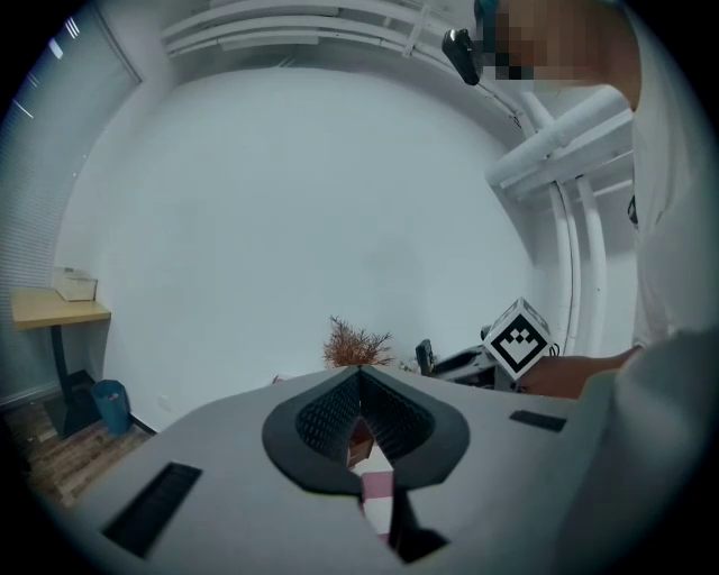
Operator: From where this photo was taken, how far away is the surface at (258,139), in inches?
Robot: About 23.3 inches
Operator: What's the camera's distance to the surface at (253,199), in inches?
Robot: About 23.0 inches
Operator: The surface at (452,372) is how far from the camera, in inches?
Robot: About 8.6 inches
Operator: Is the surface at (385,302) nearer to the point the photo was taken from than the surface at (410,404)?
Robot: No
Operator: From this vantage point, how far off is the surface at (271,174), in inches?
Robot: About 23.6 inches
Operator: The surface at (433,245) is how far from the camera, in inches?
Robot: About 28.2 inches
